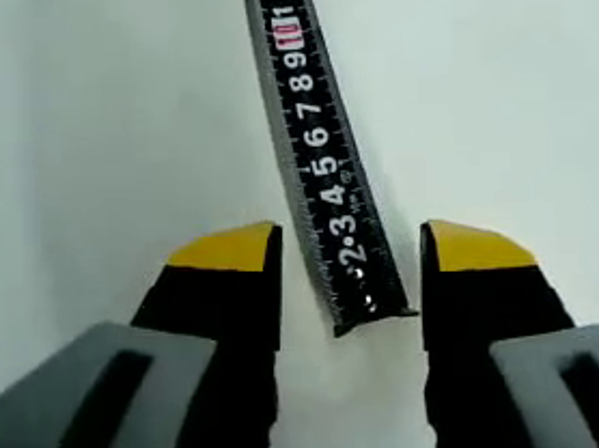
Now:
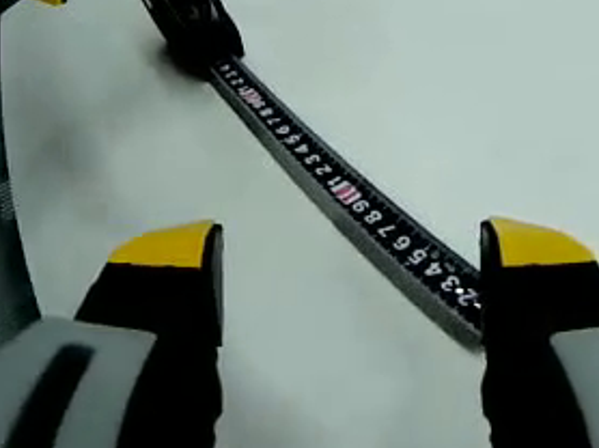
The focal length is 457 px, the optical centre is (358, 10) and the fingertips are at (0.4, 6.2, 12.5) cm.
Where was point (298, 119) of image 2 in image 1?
out of view
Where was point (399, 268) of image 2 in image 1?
[294, 167]
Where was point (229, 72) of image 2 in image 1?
out of view
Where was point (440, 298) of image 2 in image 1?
[320, 238]
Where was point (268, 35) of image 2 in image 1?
out of view
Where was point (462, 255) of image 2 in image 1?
[374, 196]
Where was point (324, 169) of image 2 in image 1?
out of view
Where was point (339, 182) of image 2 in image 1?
[288, 15]
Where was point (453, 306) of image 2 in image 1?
[326, 254]
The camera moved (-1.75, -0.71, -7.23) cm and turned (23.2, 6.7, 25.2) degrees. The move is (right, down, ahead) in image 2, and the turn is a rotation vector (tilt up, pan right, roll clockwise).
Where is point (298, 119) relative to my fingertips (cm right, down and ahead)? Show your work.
Same point in image 1: out of view, so can't triangulate
Depth ≈ 26.4 cm
Right of the camera ≈ -3.6 cm
Down from the camera ≈ 6.5 cm
From the fingertips = (right, down, depth) - fingertips = (-3.6, 6.5, 26.4) - (0.4, 6.2, 12.5) = (-4.0, 0.3, 13.9) cm
Between the fingers? no
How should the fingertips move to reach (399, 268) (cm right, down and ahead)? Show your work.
Same point in image 1: (294, 167)
Lens distortion: too large to triangulate
Depth ≈ 17.9 cm
Right of the camera ≈ 1.8 cm
Down from the camera ≈ 11.5 cm
From the fingertips = (right, down, depth) - fingertips = (1.8, 11.5, 17.9) - (0.4, 6.2, 12.5) = (1.4, 5.3, 5.4) cm
Between the fingers? no
